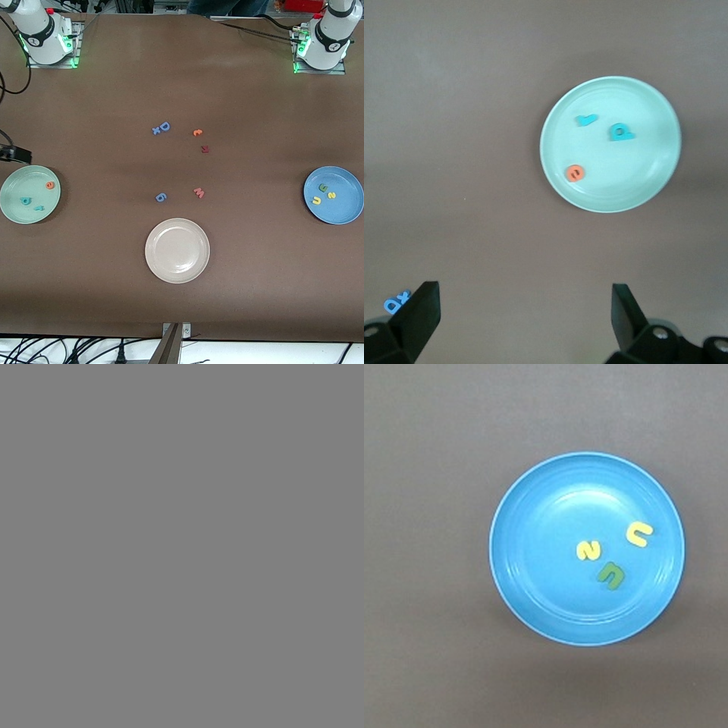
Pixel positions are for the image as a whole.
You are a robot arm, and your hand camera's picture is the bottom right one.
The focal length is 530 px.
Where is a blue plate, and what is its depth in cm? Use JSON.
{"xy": [532, 592], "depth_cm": 55.3}
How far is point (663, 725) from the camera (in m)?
0.579
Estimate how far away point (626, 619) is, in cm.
54.9
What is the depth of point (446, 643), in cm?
57.4
